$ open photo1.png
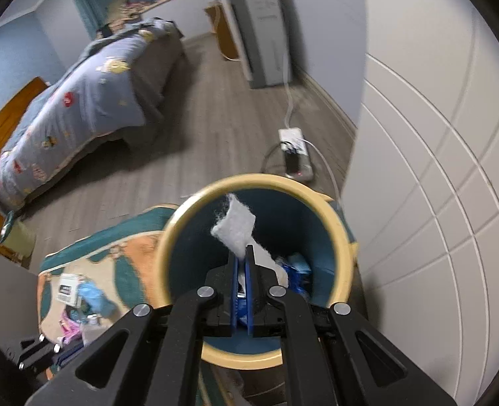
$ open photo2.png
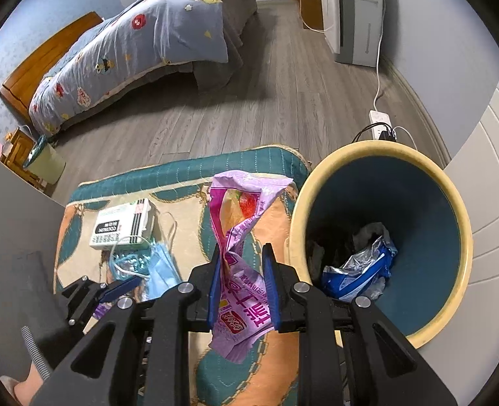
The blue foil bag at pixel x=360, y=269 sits 29.8 cm from the camera.
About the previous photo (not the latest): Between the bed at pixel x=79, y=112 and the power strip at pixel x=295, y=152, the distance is 92.7 cm.
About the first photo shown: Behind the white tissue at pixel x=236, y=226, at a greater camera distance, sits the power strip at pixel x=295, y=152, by 42.5 cm.
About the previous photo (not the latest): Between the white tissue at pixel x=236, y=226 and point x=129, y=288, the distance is 27.8 cm.
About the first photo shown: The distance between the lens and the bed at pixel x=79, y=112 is 60.2 cm.
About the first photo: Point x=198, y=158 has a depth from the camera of 75.3 cm.
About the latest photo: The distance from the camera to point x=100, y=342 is 4.2 cm.
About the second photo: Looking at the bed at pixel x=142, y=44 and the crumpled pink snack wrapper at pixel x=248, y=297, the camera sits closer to the crumpled pink snack wrapper.
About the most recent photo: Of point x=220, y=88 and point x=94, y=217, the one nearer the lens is point x=94, y=217.
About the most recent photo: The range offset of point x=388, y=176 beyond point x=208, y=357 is 6.4 cm.
